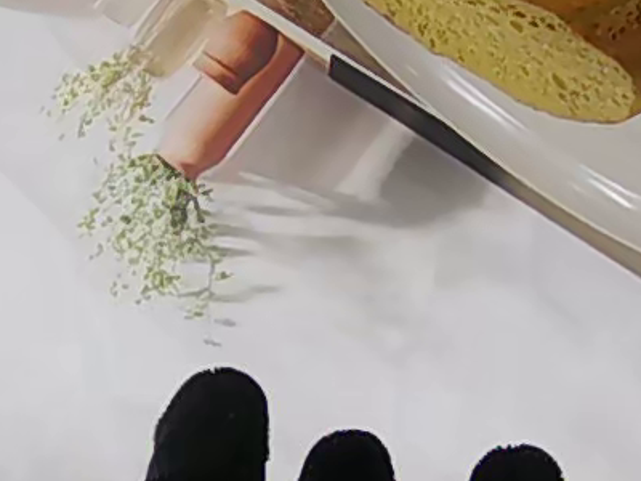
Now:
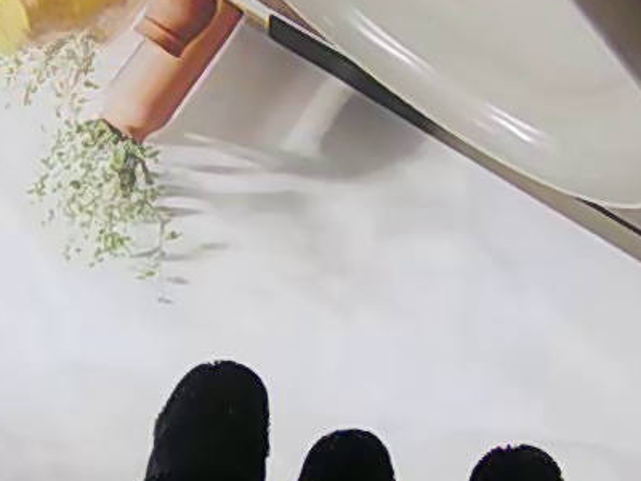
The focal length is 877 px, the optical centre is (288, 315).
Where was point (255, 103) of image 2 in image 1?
[313, 144]
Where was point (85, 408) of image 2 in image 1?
[125, 449]
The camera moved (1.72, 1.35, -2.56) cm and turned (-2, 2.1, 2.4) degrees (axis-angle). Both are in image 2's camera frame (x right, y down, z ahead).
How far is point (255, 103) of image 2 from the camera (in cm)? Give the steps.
Same point in image 1: (313, 144)
Lens distortion: small
Without the rotation = (313, 144) rotated by (2, -2.1, -2.4) degrees = (273, 112)
Shift in x = 273 − 255 = 18 px
Pixels from centre = 273 − 288 = -15 px
Depth = (focal length × move right − pixels from centre × move ahead) / shift = (877 × 1.72 − (-15) × (-2.56)) / 18 = (1508.44 − 38.4) / 18 = 1470.04 / 18 = 81.7 cm
